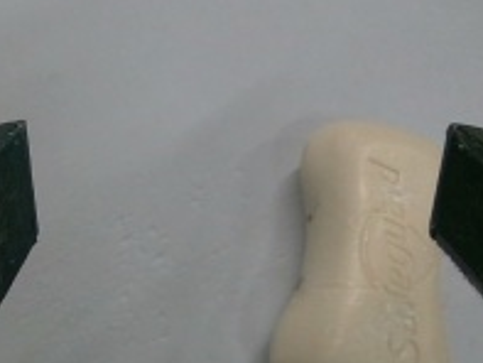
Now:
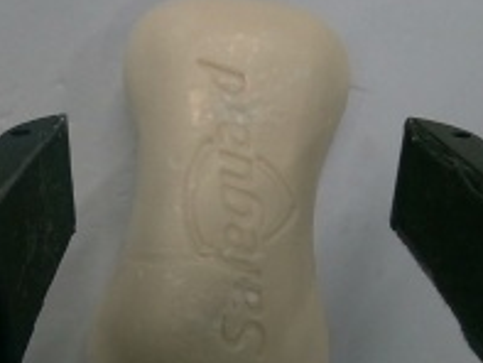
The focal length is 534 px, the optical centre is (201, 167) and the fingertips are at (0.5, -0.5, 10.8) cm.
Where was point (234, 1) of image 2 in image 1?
[384, 126]
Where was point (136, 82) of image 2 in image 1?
[315, 169]
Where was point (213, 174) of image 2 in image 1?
[380, 233]
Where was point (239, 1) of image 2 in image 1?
[387, 126]
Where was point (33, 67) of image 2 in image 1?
[220, 157]
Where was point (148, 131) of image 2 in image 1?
[328, 201]
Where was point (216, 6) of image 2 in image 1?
[375, 127]
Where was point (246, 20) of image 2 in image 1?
[397, 138]
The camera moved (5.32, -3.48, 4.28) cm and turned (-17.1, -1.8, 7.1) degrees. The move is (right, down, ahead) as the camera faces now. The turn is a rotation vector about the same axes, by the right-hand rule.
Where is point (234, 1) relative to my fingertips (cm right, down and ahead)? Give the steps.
Same point in image 1: (384, 126)
Lens distortion: small
Without the rotation = (384, 126) rotated by (17.1, 1.8, -7.1) degrees = (401, -71)
Shift in x = 401 − 234 = 167 px
Pixels from centre = 401 − 201 = 200 px
Depth = (focal length × move right − pixels from centre × move ahead) / shift = (534 × 5.32 − 200 × 4.28) / 167 = (2840.88 − 856) / 167 = 1984.88 / 167 = 11.9 cm
Right of the camera = (x − centre x) × depth / focal length = (234 − 201) × 11.9 / 534 = 0.7 cm
Down from the camera = (y − centre y) × depth / focal length = (1 − 167) × 11.9 / 534 = -3.7 cm
From the fingertips = (right, down, depth) − fingertips = (0.7, -3.7, 11.9) − (0.5, -0.5, 10.8) = (0.2, -3.2, 1.1) cm
Is that point where the fingertips would close? no
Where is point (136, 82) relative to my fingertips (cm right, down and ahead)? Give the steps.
Same point in image 1: (315, 169)
Lens distortion: small
Without the rotation = (315, 169) rotated by (17.1, 1.8, -7.1) degrees = (328, -12)
Shift in x = 328 − 136 = 192 px
Pixels from centre = 328 − 201 = 127 px
Depth = (focal length × move right − pixels from centre × move ahead) / shift = (534 × 5.32 − 127 × 4.28) / 192 = (2840.88 − 543.56) / 192 = 2297.32 / 192 = 12.0 cm
Right of the camera = (x − centre x) × depth / focal length = (136 − 201) × 12.0 / 534 = -1.5 cm
Down from the camera = (y − centre y) × depth / focal length = (82 − 167) × 12.0 / 534 = -1.9 cm
From the fingertips = (right, down, depth) − fingertips = (-1.5, -1.9, 12.0) − (0.5, -0.5, 10.8) = (-2.0, -1.4, 1.2) cm
Is that point where the fingertips would close? no
